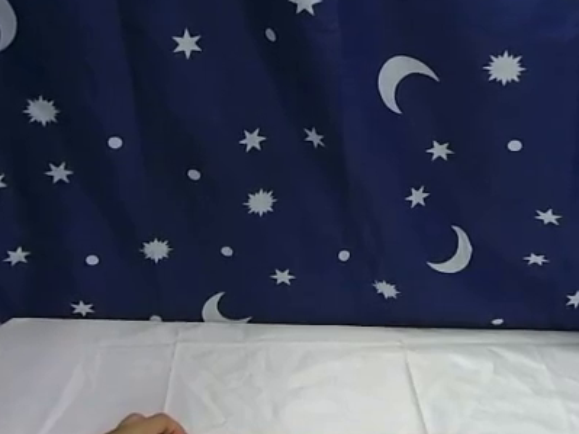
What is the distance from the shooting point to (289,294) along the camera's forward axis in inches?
32.36

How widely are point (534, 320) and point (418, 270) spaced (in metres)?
0.18

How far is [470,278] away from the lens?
795 millimetres

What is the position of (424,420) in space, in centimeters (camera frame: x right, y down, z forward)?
(14.3, 23.8, 69.8)

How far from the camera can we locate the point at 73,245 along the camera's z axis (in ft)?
2.58

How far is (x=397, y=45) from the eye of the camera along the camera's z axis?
2.025ft

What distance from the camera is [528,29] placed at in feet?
1.90

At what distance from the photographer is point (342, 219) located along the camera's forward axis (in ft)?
2.49

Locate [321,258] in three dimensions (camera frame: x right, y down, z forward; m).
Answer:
(0.038, 0.054, 0.791)

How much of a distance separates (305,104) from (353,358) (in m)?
0.34

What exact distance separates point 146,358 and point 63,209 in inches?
8.16

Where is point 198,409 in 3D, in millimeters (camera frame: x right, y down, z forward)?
(-93, 222, 709)

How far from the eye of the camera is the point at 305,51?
0.63 meters

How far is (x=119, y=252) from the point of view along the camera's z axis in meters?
0.79

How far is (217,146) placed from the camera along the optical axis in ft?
2.34

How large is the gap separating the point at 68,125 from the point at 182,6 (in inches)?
7.21
